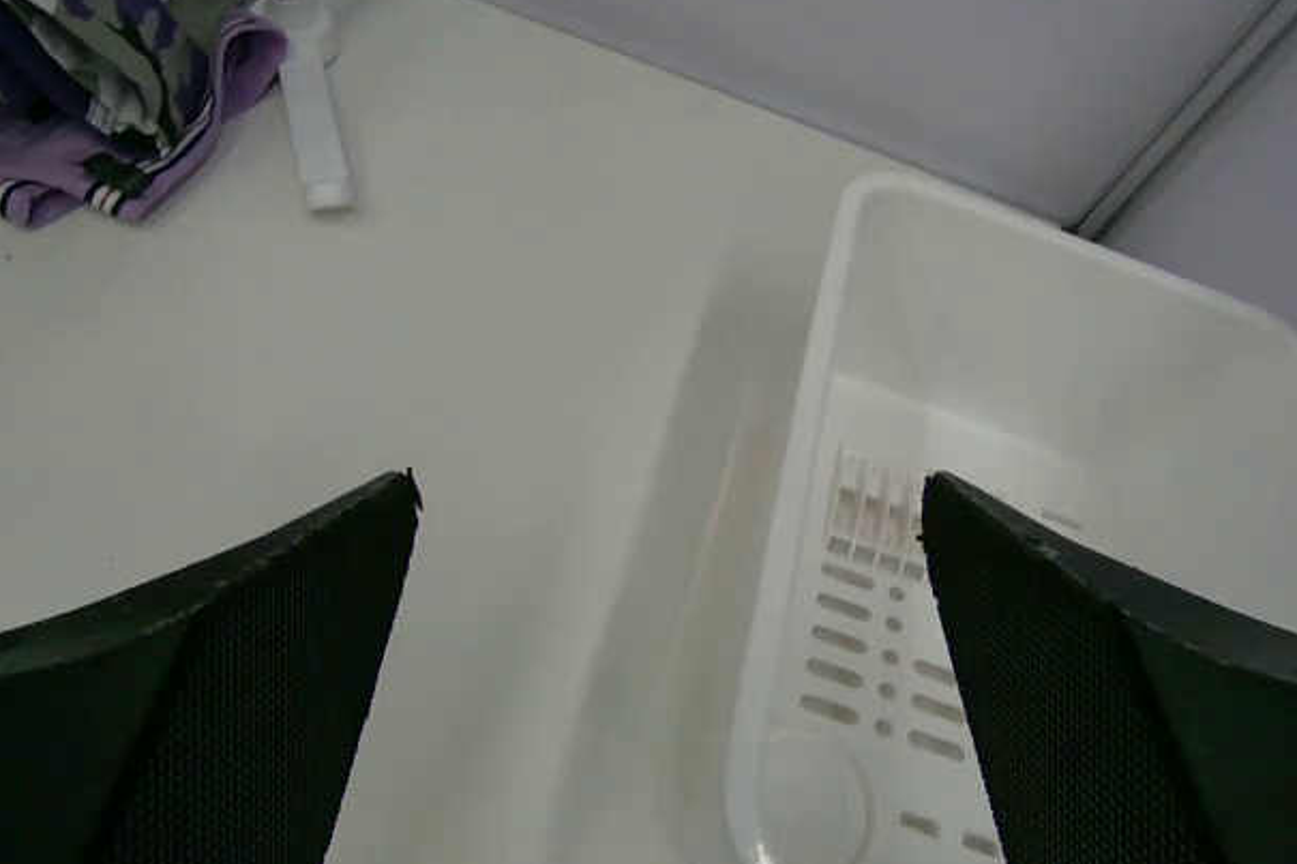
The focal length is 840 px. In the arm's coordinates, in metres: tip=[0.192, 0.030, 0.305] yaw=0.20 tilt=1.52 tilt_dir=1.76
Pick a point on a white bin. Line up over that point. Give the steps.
White bin: pixel (1143, 412)
Spot straight below the gripper: (515, 794)
Error right in the image ~ 0.338 m
Error up in the image ~ 0.205 m
Image right, in the arm's axes = (cos(yaw), sin(yaw)) = (cos(0.20), sin(0.20)) = (0.980, 0.199)
Image up, in the arm's axes = (-sin(yaw), cos(yaw)) = (-0.199, 0.980)
Move = error right * image right + error up * image up = 0.338 * (0.980, 0.199) + 0.205 * (-0.199, 0.980) = (0.290, 0.268) m
Goal = tip + move = (0.192, 0.030) + (0.290, 0.268) = (0.482, 0.298) m
Distance to move = sqrt(0.290**2 + 0.268**2) = 0.395 m
Lined up before moving (within 0.02 m)? 0.395 >= 0.02, so no
